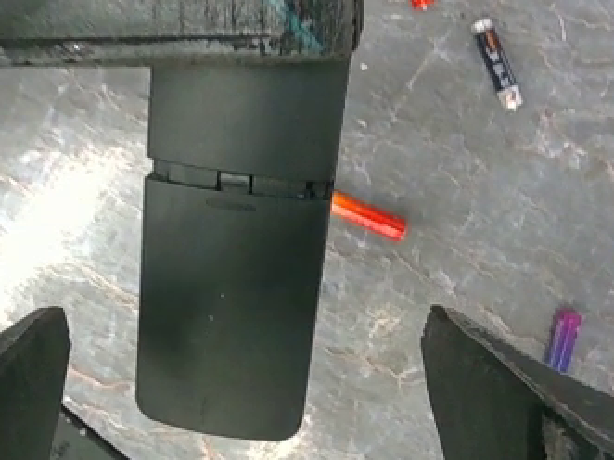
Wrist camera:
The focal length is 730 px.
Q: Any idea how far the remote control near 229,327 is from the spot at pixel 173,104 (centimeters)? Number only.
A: 4.7
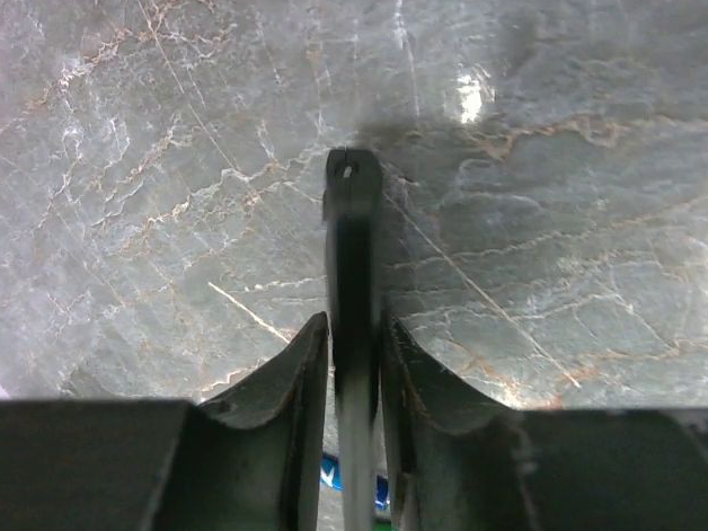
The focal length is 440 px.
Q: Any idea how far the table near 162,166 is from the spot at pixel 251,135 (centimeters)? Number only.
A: 4.8
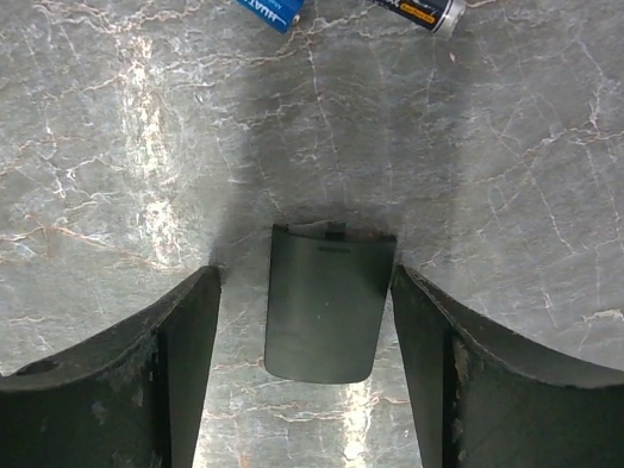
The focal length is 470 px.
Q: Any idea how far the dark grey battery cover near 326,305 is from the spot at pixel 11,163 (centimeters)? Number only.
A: 10.4
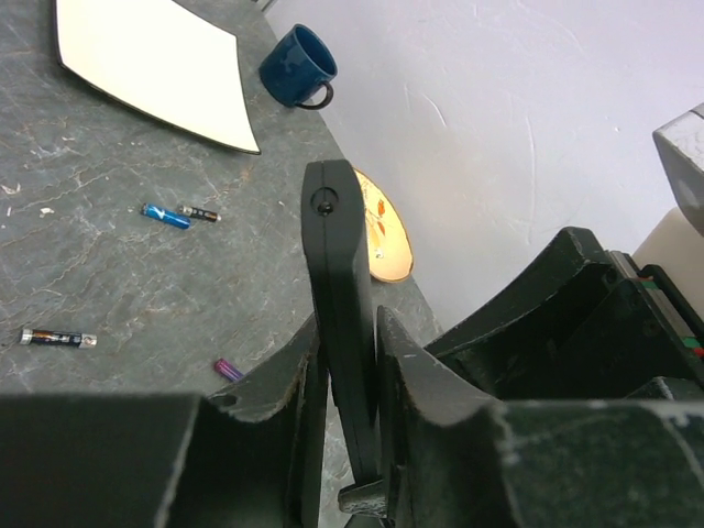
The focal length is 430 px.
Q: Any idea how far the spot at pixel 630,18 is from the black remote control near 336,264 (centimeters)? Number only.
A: 68.6
